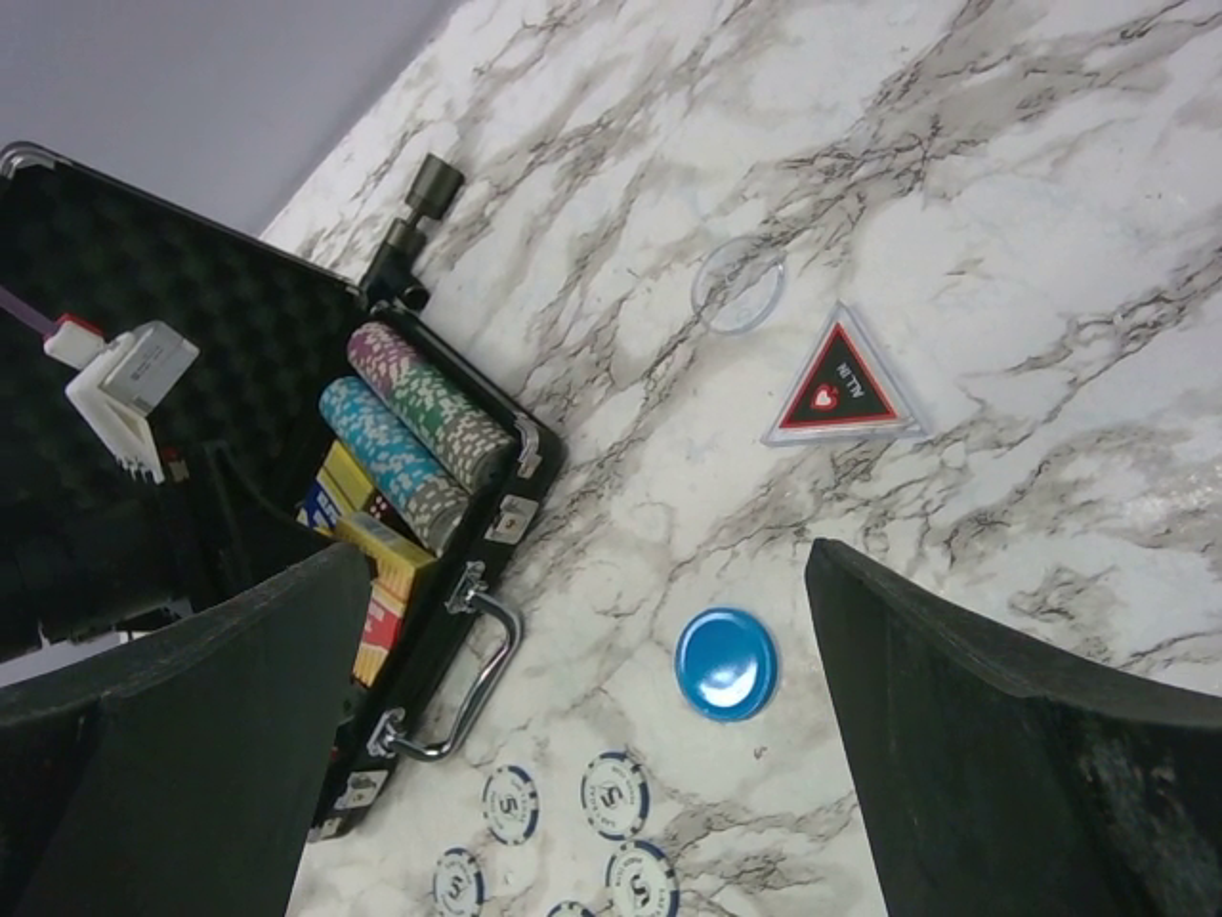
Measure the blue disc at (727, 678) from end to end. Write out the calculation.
Real size ≈ 4.9 cm
Opposite edges: (727, 608), (727, 721)
Size in the image = 721 - 608 = 113 px
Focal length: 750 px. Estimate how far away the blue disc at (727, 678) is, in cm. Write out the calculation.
Depth = focal length * real size / size in the image = 750 * 4.9 / 113 = 32.5 cm
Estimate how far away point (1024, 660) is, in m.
0.09
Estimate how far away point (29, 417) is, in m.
0.44
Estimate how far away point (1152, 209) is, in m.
0.27
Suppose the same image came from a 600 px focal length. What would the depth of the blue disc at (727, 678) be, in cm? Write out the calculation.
Depth = focal length * real size / size in the image = 600 * 4.9 / 113 = 26.0 cm
